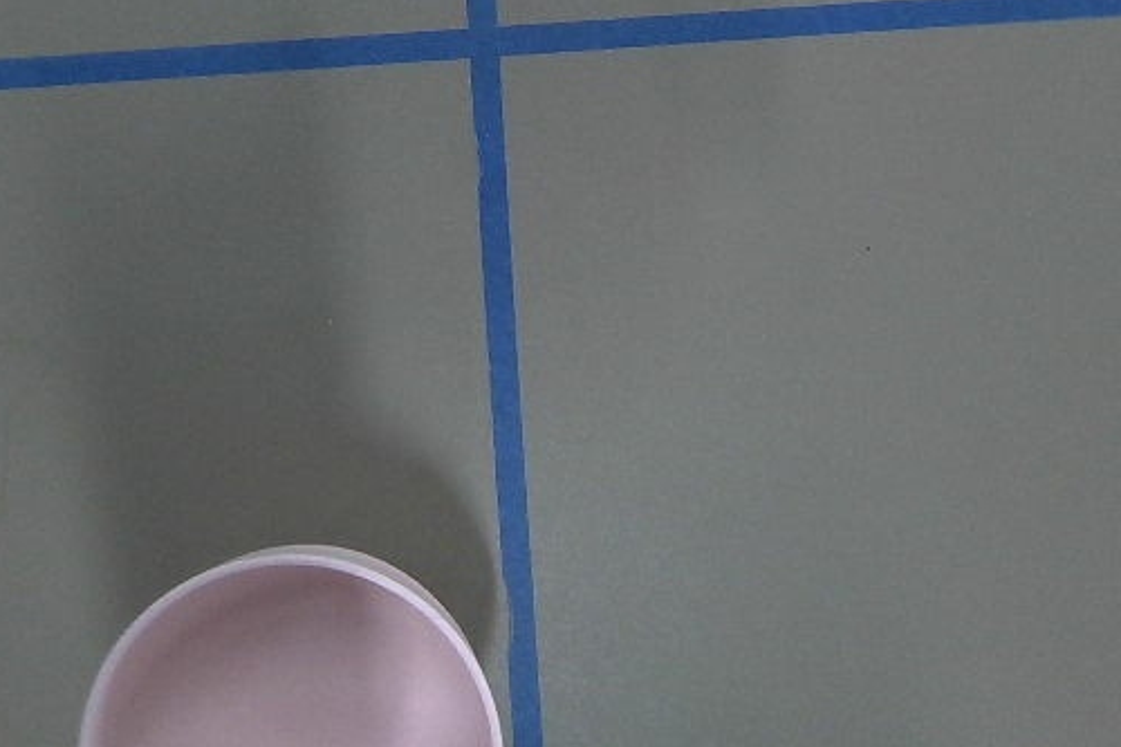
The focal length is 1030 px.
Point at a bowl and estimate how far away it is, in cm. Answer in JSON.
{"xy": [290, 653], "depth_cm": 34.9}
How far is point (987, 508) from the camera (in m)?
0.356
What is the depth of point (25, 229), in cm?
34.9
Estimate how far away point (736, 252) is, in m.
0.353
